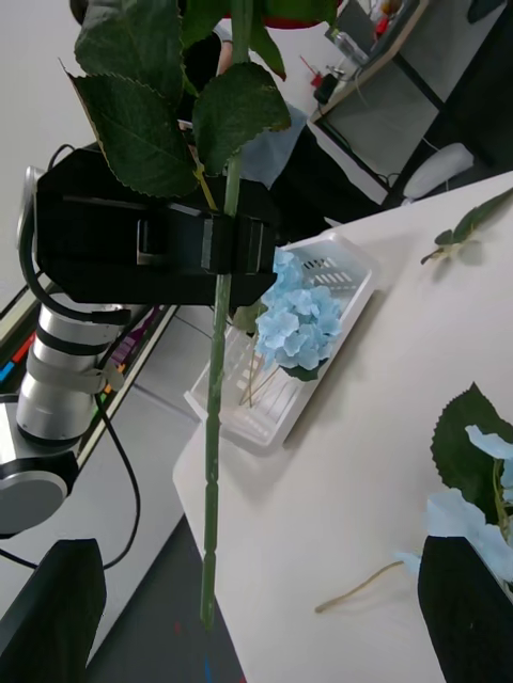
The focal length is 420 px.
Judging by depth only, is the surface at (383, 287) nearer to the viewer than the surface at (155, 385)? Yes.
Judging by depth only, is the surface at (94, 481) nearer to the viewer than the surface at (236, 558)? No.
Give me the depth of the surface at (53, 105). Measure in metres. Around 2.09 m.
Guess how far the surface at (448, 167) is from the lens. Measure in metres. Around 2.19 m.
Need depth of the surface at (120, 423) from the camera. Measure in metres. Around 2.38 m.
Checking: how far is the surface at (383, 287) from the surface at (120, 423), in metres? Around 2.02 m.
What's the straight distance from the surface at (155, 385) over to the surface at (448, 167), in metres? Around 1.98 m.
